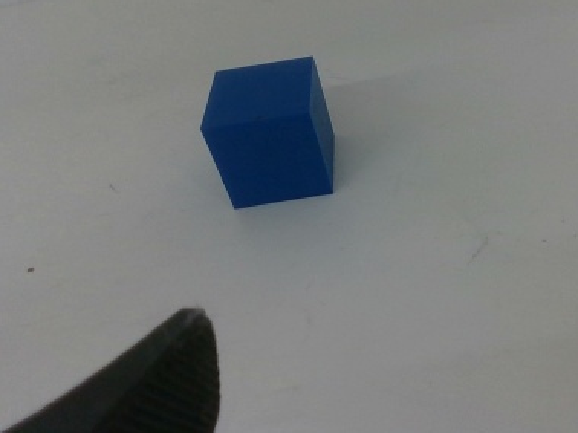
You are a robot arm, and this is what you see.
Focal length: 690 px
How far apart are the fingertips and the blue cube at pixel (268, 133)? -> Roughly 21 cm.
